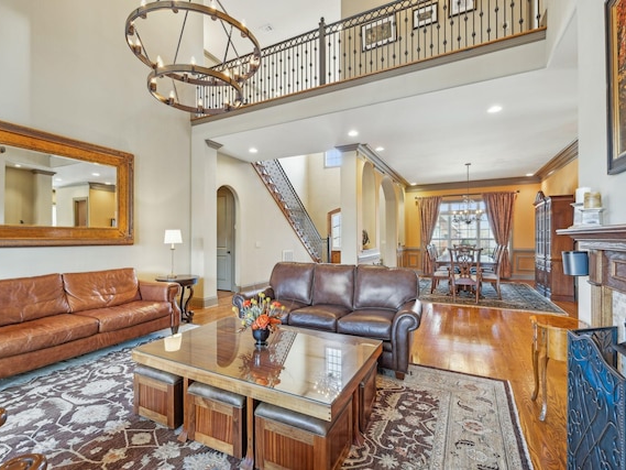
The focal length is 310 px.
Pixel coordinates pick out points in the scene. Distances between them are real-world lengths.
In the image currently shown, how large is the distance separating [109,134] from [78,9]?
5.23ft

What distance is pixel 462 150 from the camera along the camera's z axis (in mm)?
6332

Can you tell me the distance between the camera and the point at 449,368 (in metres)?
3.10

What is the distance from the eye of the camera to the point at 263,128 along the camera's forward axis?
4892mm

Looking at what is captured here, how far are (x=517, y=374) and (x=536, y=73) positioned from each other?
122 inches

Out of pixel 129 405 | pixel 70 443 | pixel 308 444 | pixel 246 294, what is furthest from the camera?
pixel 246 294

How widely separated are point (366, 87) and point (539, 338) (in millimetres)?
3381

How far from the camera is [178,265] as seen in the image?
529 centimetres

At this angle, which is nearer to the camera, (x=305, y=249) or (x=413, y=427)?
(x=413, y=427)

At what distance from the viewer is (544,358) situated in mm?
2336

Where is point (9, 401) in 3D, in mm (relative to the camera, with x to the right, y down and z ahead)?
(-2369, 1294, 2321)

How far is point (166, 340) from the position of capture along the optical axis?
7.91 ft

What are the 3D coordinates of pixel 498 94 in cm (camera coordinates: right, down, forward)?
(225, -171, 388)

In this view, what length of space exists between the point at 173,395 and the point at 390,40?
21.0 ft

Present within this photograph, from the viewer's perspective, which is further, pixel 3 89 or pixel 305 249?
pixel 305 249

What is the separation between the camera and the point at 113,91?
4319 mm

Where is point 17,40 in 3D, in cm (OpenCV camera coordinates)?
(-333, -219, 335)

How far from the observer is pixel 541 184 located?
8.91 meters

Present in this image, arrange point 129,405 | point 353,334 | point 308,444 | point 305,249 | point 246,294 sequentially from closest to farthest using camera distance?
point 308,444, point 129,405, point 353,334, point 246,294, point 305,249

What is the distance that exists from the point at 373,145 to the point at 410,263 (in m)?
5.74

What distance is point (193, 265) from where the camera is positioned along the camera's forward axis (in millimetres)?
5529

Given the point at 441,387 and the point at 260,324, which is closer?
the point at 260,324

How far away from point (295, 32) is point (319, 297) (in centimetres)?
644
